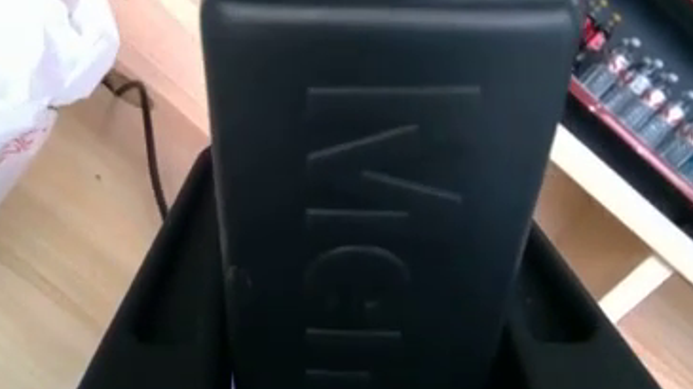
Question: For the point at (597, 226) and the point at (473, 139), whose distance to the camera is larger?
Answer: The point at (597, 226).

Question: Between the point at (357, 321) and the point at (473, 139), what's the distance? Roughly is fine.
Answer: 3 cm.

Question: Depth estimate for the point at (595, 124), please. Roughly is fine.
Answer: 202 cm.

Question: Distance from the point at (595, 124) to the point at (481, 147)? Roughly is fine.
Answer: 212 cm.

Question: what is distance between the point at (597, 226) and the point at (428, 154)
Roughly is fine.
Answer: 44 cm.

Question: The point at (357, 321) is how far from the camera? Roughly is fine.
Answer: 7 cm.

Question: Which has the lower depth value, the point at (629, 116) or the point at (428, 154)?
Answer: The point at (428, 154).

